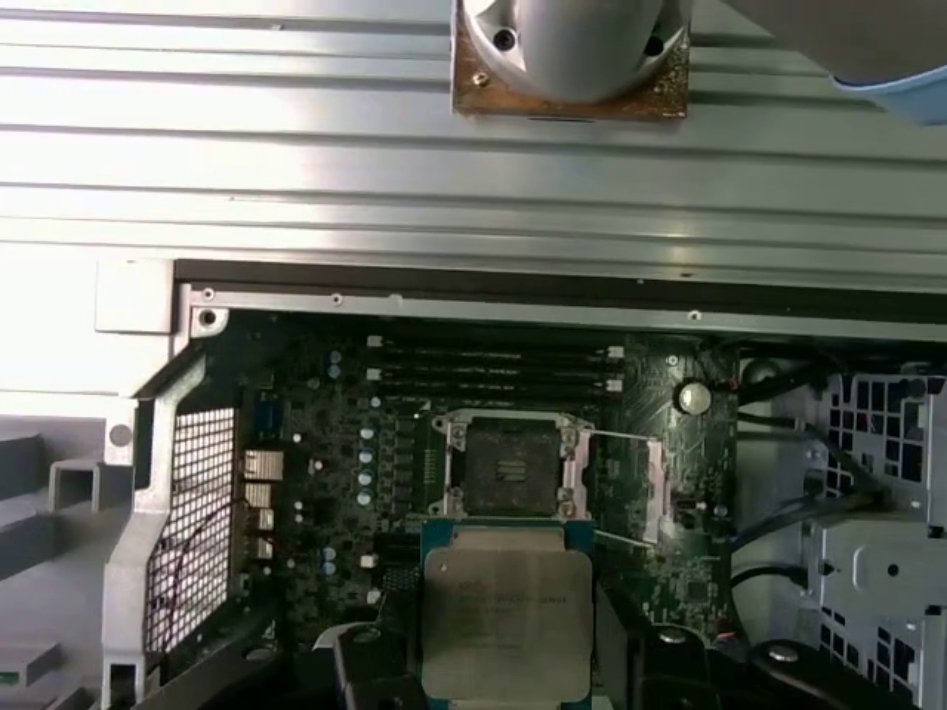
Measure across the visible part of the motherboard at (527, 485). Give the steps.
Actual size ≈ 30.3 cm
Opposite edges: (243, 480), (733, 490)
Size in pixels = sqrt((733 - 243)^2 + (490 - 480)^2) = 490 px
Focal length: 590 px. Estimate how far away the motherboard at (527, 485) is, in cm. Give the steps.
Depth = focal length * actual size / size in pixels = 590 * 30.3 / 490 = 36.5 cm
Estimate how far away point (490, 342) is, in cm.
37.3
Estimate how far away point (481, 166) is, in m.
0.399
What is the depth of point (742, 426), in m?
0.391
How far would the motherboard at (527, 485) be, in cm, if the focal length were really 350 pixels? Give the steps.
Depth = focal length * actual size / size in pixels = 350 * 30.3 / 490 = 21.6 cm
